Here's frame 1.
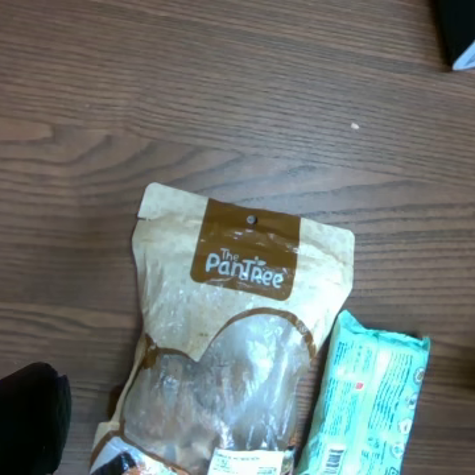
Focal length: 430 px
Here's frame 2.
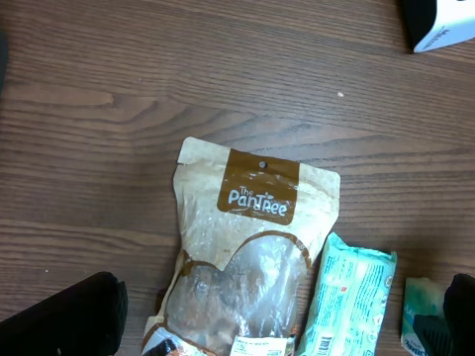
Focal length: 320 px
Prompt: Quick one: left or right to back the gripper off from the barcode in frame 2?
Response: left

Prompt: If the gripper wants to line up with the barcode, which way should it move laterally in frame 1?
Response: right

